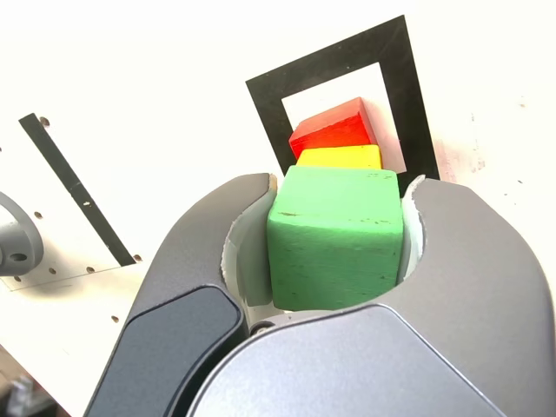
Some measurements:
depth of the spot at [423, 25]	17.9 cm
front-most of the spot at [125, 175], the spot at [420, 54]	The spot at [420, 54]
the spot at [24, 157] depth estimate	28.7 cm
